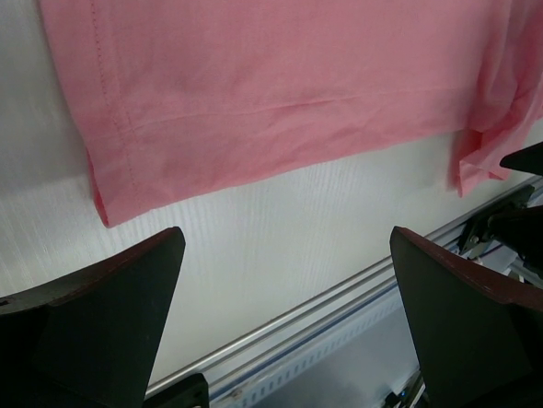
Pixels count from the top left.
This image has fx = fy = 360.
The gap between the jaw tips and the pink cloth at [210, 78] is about 0.081 m.
